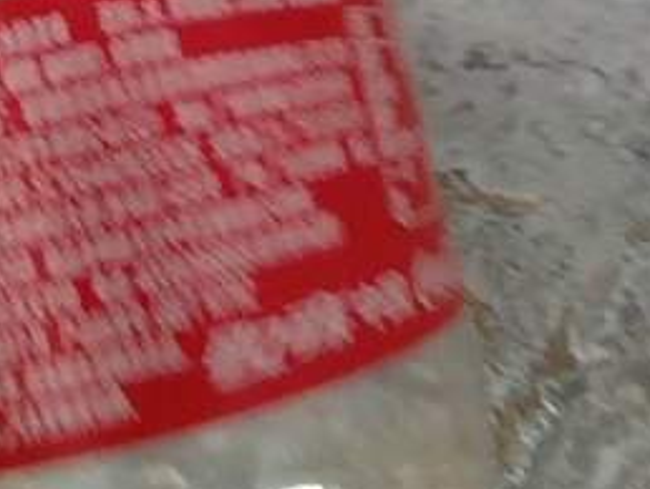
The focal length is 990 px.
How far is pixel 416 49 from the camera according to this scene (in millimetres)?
121

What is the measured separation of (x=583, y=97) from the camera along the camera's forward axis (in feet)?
0.395

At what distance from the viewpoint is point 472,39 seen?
0.120 metres

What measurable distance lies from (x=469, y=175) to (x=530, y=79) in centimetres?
1.4

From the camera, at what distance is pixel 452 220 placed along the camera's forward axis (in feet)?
0.404

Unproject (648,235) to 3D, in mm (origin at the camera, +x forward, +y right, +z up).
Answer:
(122, 38, 1)

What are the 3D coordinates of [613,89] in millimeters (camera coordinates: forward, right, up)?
(120, 34, 19)

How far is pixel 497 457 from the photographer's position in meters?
0.126

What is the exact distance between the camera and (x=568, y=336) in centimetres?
12.4

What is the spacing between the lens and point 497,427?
0.412 feet

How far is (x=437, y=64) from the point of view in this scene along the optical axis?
4.76 inches

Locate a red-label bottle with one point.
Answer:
(112, 218)
